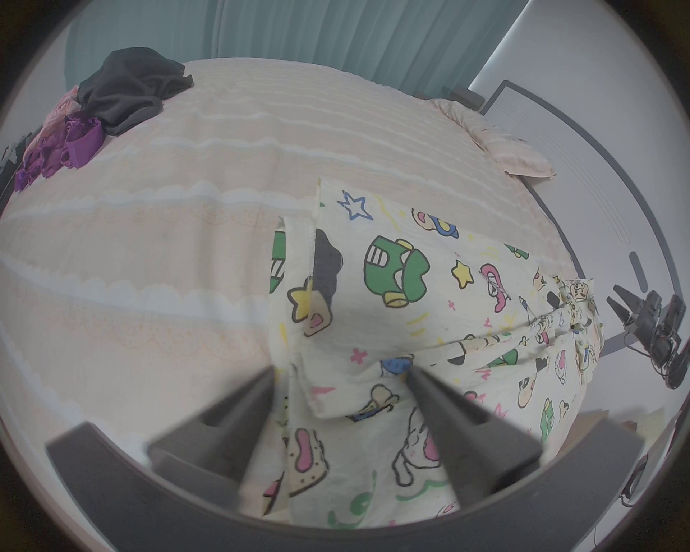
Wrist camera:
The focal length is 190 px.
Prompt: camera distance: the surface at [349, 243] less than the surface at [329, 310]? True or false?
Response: false

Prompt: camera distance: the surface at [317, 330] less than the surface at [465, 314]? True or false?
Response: true

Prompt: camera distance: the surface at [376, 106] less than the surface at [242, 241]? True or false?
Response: false

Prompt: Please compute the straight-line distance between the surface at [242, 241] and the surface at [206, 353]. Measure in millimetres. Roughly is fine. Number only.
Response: 63

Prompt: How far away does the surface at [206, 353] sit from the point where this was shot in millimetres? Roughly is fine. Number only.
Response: 69

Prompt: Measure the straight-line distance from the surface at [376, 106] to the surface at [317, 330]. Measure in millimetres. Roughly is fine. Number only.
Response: 497

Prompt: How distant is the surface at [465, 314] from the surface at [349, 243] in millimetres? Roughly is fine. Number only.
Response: 99

